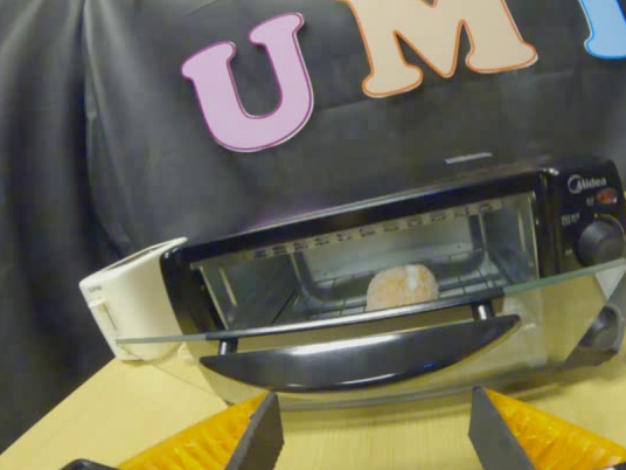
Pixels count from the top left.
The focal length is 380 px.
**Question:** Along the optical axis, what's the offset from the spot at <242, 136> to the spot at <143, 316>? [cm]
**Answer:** -26.6 centimeters

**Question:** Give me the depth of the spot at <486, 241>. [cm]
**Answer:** 41.5 centimeters

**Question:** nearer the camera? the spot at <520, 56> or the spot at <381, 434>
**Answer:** The spot at <381, 434>

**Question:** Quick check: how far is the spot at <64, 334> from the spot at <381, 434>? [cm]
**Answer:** 81.0 centimeters

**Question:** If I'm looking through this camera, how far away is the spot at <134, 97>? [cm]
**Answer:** 82.4 centimeters

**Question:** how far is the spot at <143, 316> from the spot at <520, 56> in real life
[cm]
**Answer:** 82.1 centimeters

